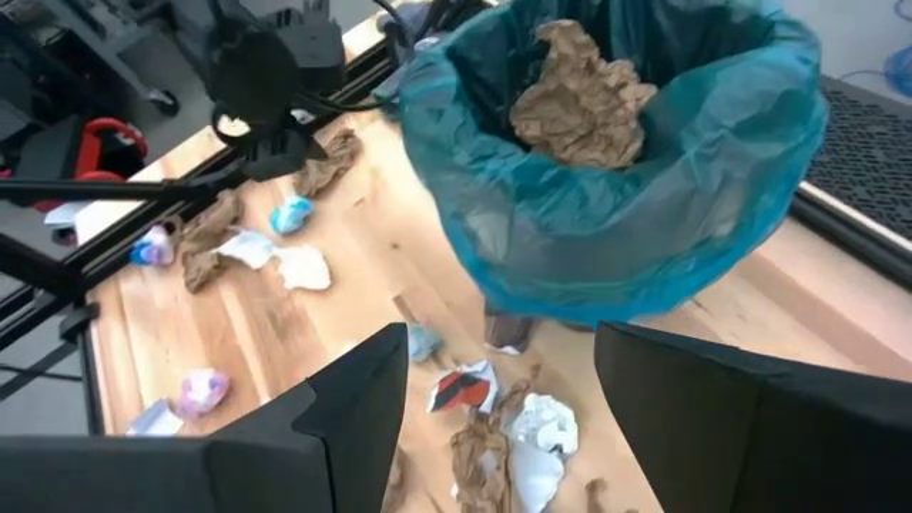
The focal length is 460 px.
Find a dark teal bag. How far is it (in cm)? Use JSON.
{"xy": [627, 214], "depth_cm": 22.7}
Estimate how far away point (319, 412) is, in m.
0.063
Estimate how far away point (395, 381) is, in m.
0.092
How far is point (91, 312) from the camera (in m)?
0.636
